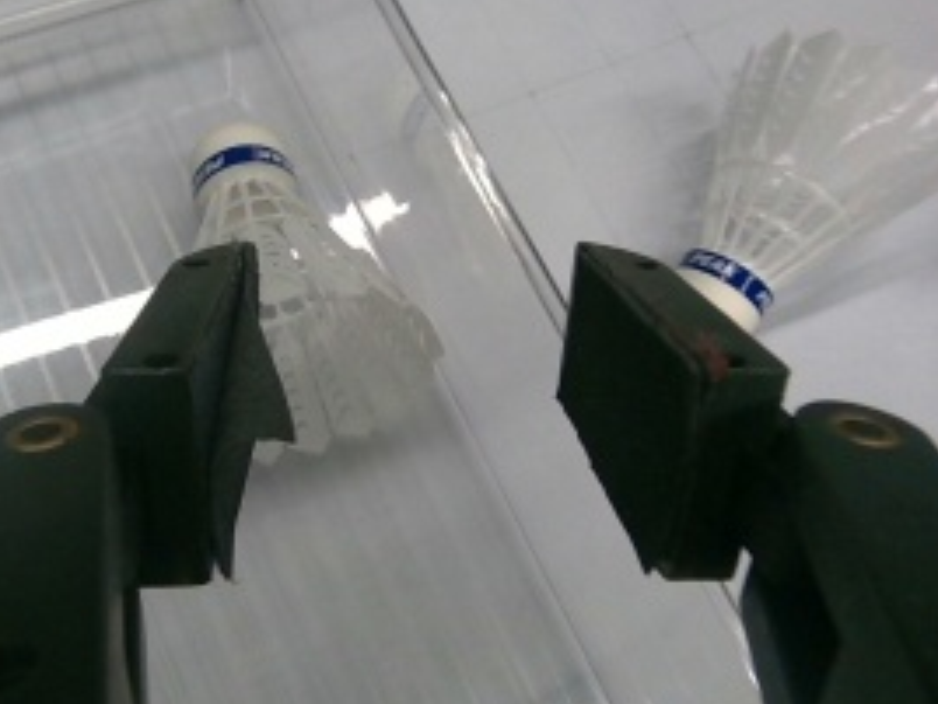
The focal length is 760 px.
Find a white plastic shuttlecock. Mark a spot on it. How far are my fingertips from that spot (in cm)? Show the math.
Where the fingertips would meet: at (409, 321), depth ≈ 10.8 cm
White plastic shuttlecock: at (841, 145), depth ≈ 18.4 cm
Ahead = object depth - fingertip depth = 18.4 - 10.8 = 7.6 cm
Right of the fingertips ≈ 10.9 cm
Down from the fingertips ≈ -4.7 cm
Total distance = √(ahead² + right² + down²) = √(7.6² + 10.9² + (-4.7)²) = 14.1 cm
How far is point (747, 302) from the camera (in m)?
0.193
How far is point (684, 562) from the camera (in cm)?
8.7
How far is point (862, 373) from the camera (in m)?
0.220
